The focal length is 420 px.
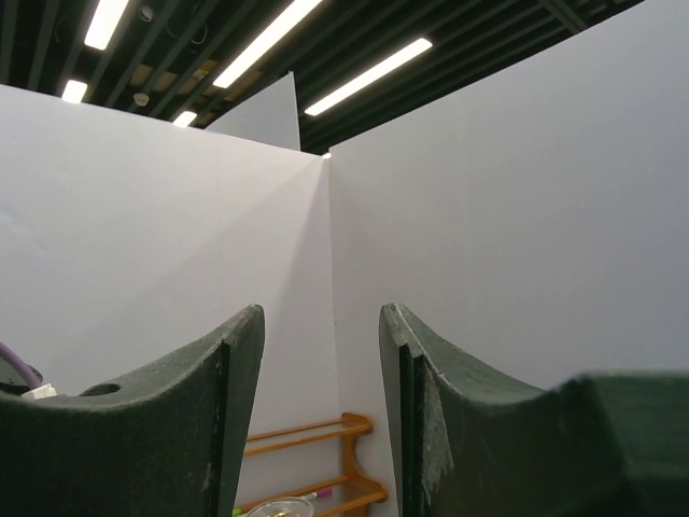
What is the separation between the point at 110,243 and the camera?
0.777 meters

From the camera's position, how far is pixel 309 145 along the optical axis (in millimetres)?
3975

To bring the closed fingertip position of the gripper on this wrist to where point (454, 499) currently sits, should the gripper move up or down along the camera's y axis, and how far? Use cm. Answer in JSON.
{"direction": "down", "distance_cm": 2.3}

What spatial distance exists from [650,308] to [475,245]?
29.4cm

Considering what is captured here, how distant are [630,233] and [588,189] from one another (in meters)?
0.092

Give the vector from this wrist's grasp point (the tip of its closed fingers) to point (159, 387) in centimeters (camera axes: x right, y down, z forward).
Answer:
(-2.4, 0.5, -7.6)

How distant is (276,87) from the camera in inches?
49.46

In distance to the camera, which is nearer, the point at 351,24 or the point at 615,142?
the point at 615,142

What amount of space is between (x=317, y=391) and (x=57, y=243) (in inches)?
24.36

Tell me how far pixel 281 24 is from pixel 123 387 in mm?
2582

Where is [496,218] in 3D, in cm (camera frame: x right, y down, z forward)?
(27.5, -8.1, 76.6)

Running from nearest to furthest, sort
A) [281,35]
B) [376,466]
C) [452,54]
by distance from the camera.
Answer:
1. [376,466]
2. [281,35]
3. [452,54]

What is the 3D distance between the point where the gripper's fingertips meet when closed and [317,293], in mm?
902

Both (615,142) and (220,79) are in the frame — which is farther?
(220,79)

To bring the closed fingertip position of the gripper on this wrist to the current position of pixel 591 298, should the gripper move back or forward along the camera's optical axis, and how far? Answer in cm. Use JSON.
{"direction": "forward", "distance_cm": 49.4}

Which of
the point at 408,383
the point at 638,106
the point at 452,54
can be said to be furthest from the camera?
the point at 452,54

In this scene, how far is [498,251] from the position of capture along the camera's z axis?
75.9cm

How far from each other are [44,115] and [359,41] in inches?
89.50

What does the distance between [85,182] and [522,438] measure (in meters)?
0.886

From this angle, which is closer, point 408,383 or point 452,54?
point 408,383

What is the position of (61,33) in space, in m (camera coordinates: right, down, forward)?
(-1.641, -1.323, 2.425)

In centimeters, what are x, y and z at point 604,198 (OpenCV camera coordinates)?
(39.4, -9.7, 63.7)

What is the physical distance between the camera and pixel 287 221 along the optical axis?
102.2 centimetres

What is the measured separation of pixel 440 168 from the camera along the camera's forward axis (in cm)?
86.0

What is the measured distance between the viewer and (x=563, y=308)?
673mm

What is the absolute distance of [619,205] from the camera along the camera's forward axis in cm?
62.1

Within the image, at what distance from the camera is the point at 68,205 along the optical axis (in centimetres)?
74.3
